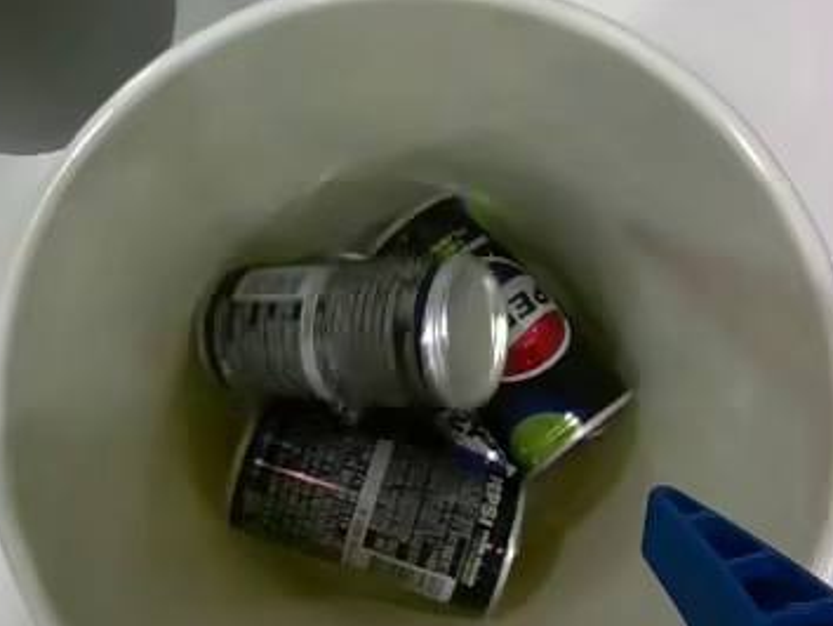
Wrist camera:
**Question:** In the real world, how wide is the can seen at (x=431, y=521)?
**Answer:** 5.0 cm

**Question:** What does the can seen at (x=431, y=521) measure lengthwise?
**Answer:** 10.5 cm

**Question:** From this vantage point, how far off is the can seen at (x=431, y=521)?
**Answer:** 32.8 cm

